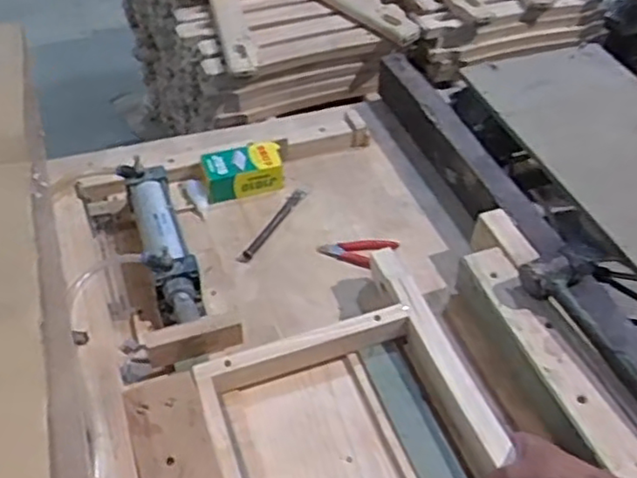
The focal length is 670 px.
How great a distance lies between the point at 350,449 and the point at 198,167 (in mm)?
509

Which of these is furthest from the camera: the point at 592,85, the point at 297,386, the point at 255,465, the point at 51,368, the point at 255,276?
the point at 592,85

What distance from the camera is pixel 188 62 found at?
154.4 cm

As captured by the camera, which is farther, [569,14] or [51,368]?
[569,14]

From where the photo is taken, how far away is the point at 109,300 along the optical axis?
0.907 meters

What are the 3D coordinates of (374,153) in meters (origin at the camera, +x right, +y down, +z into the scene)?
(0.096, -0.145, 1.136)

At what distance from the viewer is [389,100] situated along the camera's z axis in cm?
118.4

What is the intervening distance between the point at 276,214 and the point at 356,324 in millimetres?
275

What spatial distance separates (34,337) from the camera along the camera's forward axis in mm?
678

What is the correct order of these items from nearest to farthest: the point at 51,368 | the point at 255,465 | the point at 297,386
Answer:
the point at 51,368
the point at 255,465
the point at 297,386

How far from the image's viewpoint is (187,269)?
862 mm

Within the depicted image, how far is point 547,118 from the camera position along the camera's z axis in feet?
3.413

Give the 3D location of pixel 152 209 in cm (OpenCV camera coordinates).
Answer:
(-23.7, -4.2, 95.0)

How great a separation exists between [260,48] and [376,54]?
0.262 meters

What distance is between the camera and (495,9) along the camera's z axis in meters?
1.507

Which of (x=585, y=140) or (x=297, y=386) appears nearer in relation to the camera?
(x=297, y=386)

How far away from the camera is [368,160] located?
112.8 centimetres

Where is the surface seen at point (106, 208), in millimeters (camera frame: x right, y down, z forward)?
(-326, -46, 1029)

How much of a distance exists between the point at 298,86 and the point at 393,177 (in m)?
0.478

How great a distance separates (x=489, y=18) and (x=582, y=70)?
448mm

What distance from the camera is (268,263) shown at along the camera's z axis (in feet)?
3.171

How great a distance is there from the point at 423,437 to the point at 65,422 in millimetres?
391

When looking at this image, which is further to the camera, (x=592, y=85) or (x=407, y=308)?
(x=592, y=85)
